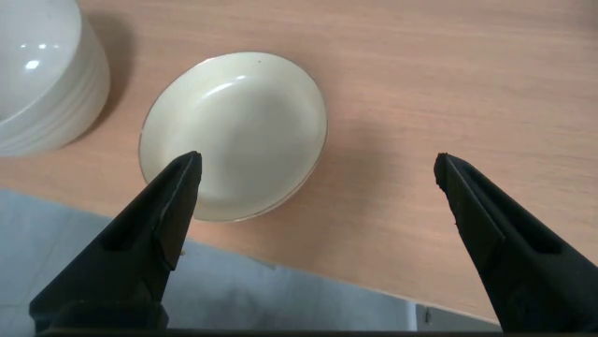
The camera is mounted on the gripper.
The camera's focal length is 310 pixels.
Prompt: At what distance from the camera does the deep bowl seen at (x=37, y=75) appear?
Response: 27.0 cm, roughly.

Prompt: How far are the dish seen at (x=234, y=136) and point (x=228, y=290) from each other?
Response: Straight line: 83.5 cm.

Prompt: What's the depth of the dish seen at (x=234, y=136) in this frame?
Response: Close to 24.2 cm.

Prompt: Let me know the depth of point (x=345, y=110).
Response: It's about 24.5 cm away.

